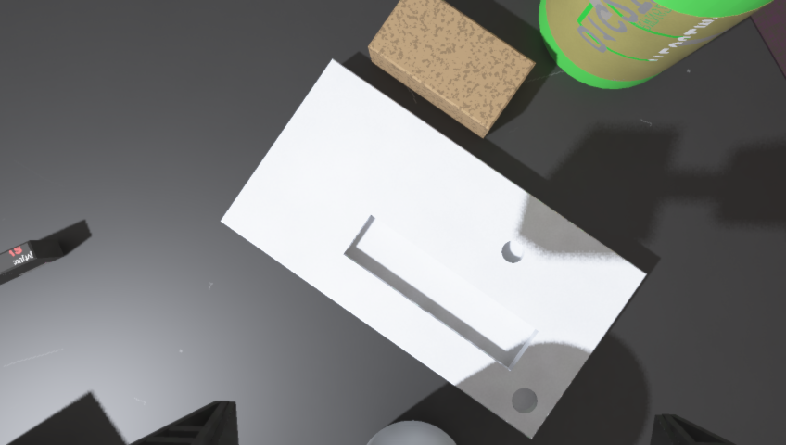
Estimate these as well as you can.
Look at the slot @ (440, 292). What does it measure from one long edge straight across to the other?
About 0.020 meters.

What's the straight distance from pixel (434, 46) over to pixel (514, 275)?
About 0.100 meters.

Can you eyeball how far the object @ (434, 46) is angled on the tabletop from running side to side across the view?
About 35°.

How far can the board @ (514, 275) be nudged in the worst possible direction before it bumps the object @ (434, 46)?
About 0.011 meters.

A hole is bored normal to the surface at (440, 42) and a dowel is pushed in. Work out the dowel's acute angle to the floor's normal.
About 0°.

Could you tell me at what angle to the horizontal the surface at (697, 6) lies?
About 90°.

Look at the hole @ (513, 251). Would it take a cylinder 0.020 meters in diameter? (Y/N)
N.

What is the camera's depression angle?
About 88°.

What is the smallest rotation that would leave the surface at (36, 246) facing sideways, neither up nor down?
About 1°.

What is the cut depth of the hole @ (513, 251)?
About 0.006 meters.

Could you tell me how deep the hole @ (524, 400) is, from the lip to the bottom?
About 0.006 meters.

